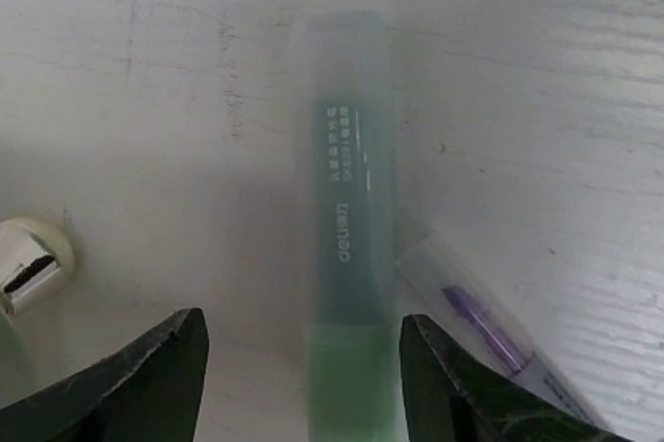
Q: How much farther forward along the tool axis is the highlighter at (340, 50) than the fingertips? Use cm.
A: 5.0 cm
